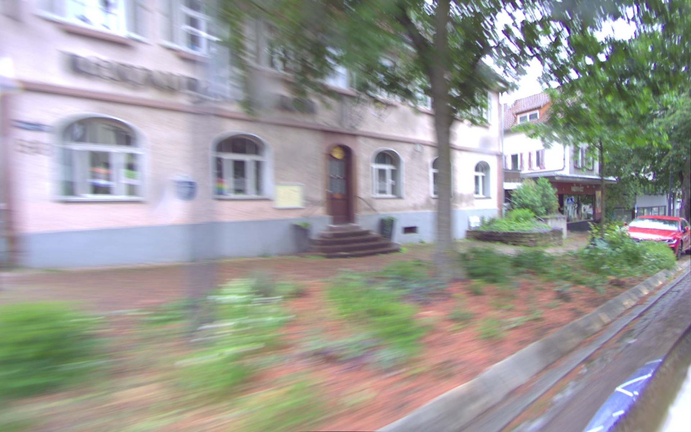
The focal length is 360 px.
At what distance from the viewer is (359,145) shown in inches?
474

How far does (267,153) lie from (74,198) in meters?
4.55

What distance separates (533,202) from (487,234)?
4.60 metres

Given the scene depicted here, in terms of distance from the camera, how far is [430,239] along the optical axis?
14.3 meters

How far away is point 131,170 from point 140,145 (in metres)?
0.57

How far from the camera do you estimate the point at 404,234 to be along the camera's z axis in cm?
1333

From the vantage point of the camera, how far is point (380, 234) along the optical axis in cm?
1145

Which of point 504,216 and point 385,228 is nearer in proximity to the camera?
point 385,228

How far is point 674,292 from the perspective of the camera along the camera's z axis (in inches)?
274

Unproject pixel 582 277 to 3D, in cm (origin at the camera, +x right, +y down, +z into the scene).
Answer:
(431, 112, 636)

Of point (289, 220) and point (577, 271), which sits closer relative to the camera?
point (577, 271)

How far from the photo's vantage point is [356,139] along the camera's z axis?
11919 mm

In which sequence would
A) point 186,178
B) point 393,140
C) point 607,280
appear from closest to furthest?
1. point 607,280
2. point 186,178
3. point 393,140

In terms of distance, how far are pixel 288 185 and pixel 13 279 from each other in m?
6.15

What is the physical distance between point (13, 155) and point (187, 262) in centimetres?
370

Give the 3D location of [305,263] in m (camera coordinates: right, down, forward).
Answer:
(-0.84, 1.18, 8.52)

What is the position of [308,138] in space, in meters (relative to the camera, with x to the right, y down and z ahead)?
(-0.97, -2.14, 10.76)

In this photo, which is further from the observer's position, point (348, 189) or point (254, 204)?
point (348, 189)

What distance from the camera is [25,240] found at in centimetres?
672

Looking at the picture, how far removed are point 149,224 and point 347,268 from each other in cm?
453

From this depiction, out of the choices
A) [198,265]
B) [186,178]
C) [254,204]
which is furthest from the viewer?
[254,204]

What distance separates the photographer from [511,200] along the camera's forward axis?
2009 centimetres

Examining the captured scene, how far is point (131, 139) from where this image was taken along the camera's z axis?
8137mm
